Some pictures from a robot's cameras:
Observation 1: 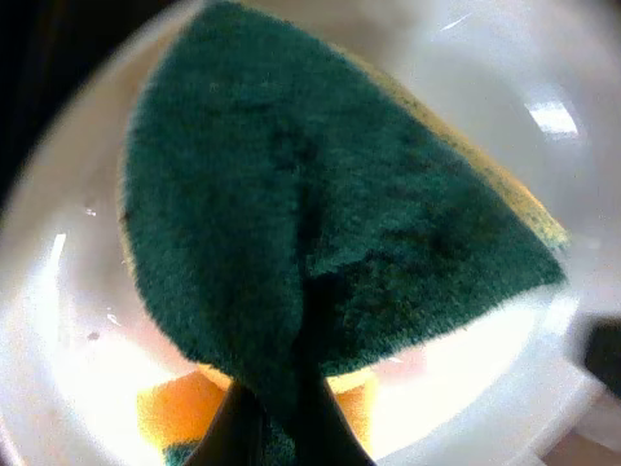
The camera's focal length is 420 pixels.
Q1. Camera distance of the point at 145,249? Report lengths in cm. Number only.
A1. 9.5

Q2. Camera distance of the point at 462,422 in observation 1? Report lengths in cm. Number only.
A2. 17.9

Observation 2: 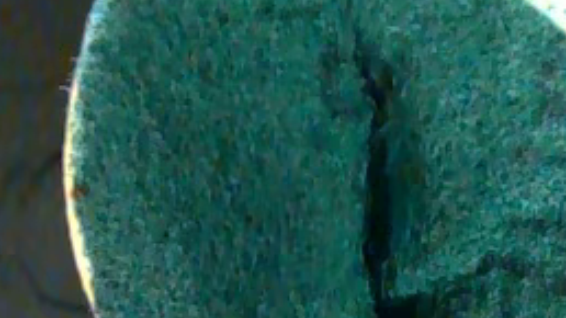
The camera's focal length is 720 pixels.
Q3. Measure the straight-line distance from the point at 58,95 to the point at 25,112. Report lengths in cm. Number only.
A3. 1.1

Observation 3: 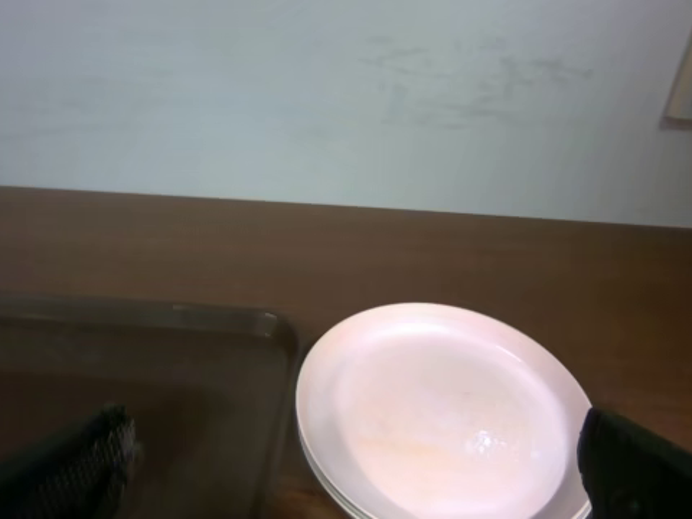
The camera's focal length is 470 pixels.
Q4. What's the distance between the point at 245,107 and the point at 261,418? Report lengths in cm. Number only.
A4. 39.7

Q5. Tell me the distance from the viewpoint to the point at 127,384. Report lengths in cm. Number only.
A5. 33.5

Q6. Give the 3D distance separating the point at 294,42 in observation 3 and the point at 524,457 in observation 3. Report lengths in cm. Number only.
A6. 47.6

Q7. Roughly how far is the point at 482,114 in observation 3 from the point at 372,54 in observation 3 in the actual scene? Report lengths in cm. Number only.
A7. 14.8

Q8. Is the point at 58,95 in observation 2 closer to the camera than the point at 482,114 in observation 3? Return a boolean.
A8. true

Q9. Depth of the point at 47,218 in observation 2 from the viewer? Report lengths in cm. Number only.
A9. 21.0

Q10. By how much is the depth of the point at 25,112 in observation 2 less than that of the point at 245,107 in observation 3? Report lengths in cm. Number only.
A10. 36.3

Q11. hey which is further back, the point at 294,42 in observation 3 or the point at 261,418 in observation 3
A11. point at 294,42 in observation 3

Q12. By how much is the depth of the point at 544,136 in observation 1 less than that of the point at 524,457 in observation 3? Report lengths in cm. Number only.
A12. 15.6

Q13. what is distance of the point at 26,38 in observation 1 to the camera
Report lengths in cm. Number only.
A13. 8.1

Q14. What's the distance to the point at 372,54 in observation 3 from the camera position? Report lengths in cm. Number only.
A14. 53.2

